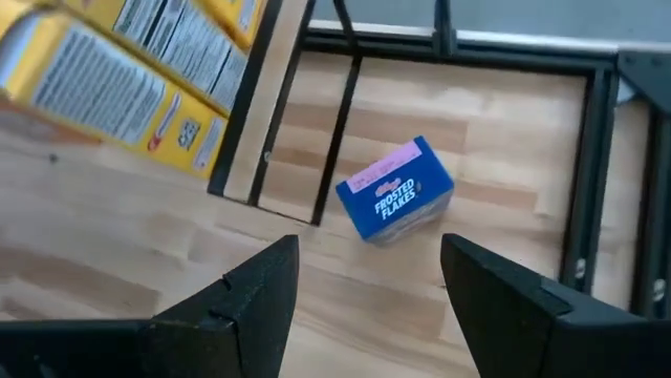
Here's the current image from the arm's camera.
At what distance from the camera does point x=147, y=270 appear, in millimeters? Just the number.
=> 404
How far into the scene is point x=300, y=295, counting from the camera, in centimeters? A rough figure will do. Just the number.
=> 36
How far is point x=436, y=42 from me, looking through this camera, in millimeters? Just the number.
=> 353
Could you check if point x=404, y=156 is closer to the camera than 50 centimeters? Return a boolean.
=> True
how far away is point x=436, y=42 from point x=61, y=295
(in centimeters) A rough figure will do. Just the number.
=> 54
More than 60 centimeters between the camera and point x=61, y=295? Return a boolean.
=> False
